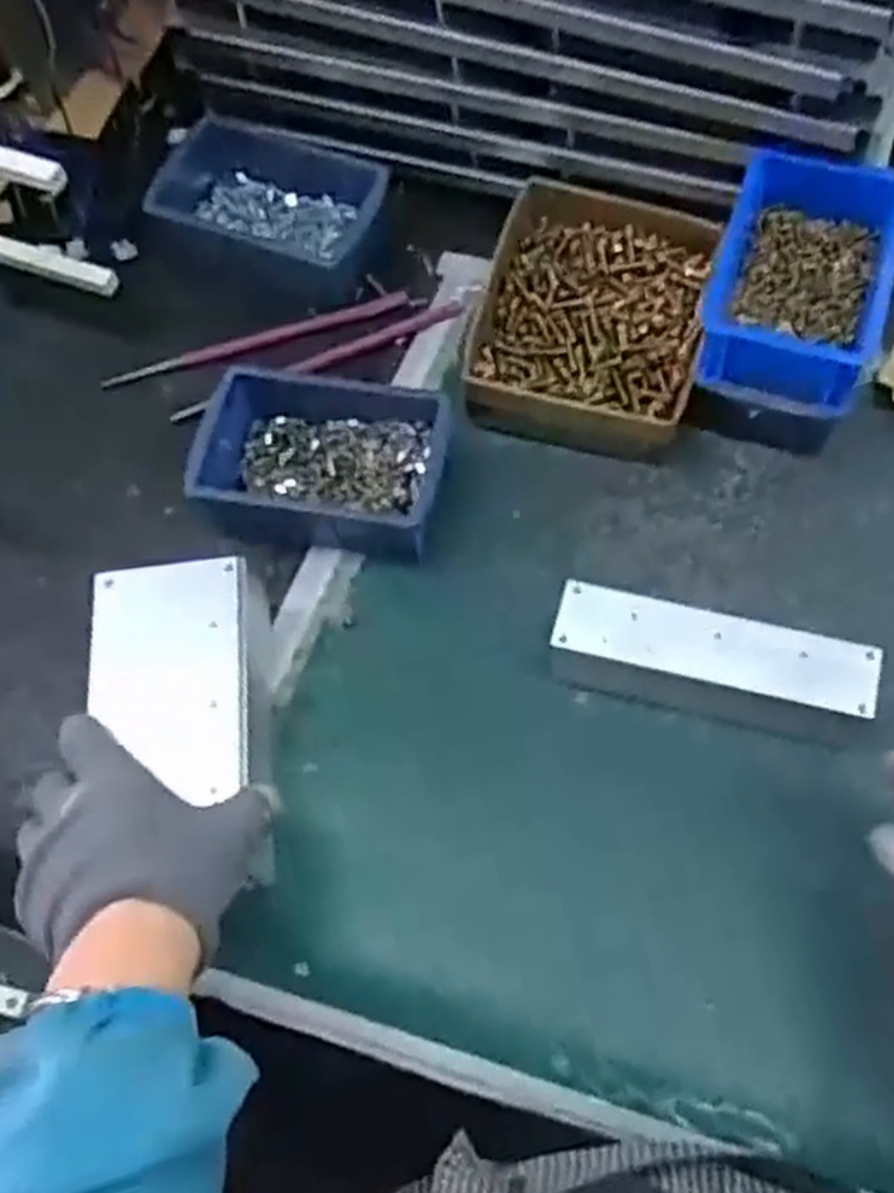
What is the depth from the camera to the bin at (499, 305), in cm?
68.6
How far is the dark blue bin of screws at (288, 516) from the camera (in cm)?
62.9
